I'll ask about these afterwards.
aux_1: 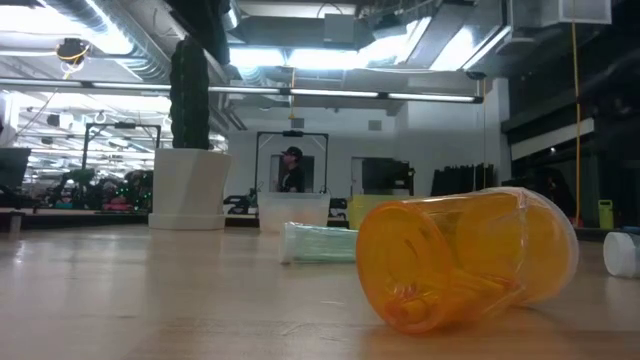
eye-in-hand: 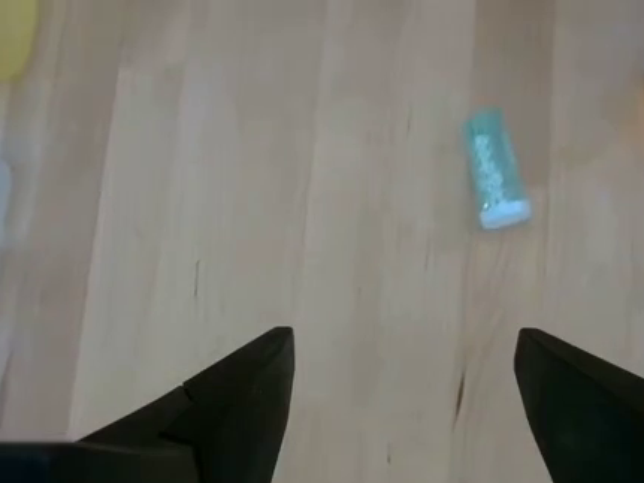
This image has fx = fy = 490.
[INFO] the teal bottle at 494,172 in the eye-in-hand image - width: 2.5 cm
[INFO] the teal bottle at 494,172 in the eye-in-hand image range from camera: 27.0 cm
